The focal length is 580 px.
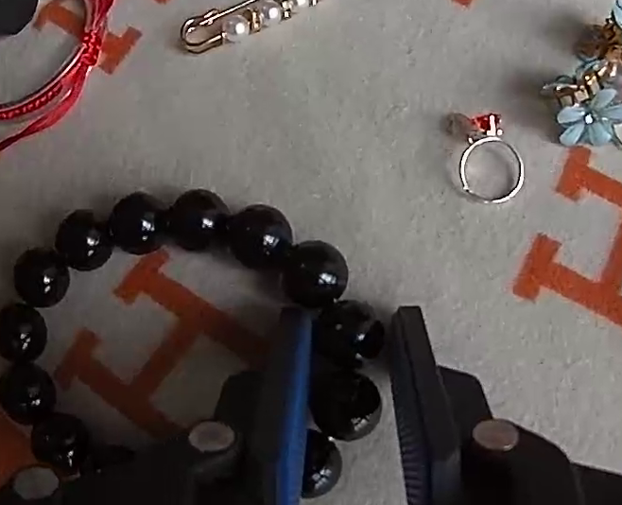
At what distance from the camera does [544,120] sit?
5.61 inches

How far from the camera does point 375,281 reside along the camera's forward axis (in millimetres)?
136

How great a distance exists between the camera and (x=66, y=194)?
0.495 ft

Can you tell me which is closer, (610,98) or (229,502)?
(229,502)

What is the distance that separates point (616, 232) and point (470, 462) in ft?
0.275

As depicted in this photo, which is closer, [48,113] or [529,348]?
[529,348]

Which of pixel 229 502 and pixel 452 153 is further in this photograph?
pixel 452 153

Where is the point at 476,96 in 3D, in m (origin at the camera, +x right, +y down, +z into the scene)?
(0.044, -0.041, 0.146)

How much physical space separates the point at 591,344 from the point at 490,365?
0.026 meters

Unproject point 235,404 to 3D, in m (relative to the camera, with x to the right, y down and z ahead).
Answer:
(-0.013, 0.025, 0.094)

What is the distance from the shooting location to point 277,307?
0.136 m

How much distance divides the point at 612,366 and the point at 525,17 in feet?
0.335

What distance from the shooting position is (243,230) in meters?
0.132

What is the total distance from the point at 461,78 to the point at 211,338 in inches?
3.72

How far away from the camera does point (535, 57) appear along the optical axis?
148mm

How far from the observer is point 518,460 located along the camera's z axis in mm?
74

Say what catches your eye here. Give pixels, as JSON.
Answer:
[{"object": "silver ring", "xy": [490, 157]}, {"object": "black bead bracelet", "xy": [159, 223]}]

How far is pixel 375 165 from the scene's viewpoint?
0.144 meters
